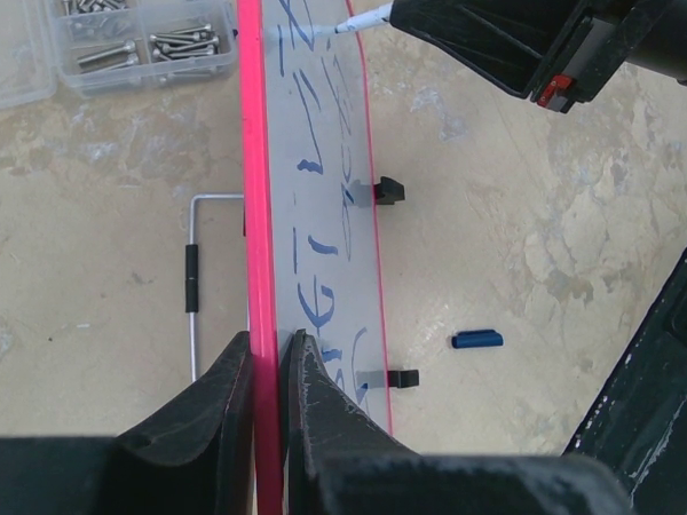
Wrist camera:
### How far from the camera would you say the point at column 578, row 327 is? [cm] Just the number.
45.2

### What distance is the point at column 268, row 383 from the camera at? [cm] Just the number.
11.7

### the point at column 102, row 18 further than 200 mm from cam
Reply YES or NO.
YES

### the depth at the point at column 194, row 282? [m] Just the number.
0.376

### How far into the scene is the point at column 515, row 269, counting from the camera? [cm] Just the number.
44.6

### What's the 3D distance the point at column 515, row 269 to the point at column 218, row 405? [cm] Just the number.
39.8

